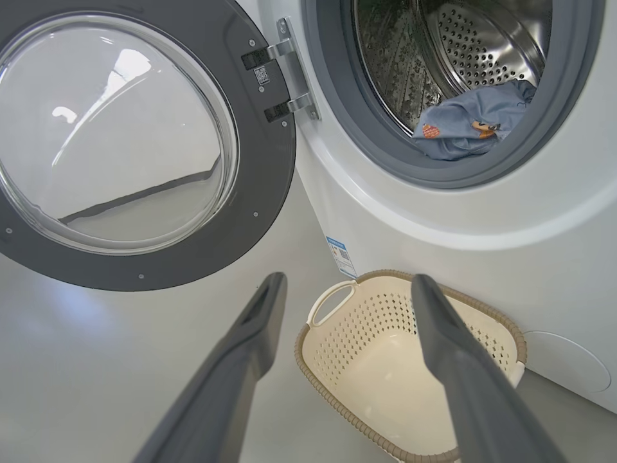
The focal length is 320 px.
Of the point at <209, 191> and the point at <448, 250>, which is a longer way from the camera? The point at <209, 191>.
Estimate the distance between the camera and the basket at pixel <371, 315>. 22.3in.
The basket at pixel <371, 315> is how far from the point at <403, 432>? 7.6in.
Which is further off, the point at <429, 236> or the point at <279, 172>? The point at <279, 172>.
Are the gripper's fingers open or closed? The gripper's fingers are open.
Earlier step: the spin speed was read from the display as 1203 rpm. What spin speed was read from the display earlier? 1203 rpm
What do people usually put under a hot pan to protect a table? A trivet
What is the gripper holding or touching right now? The gripper isn't holding anything.
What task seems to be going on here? Doing the laundry
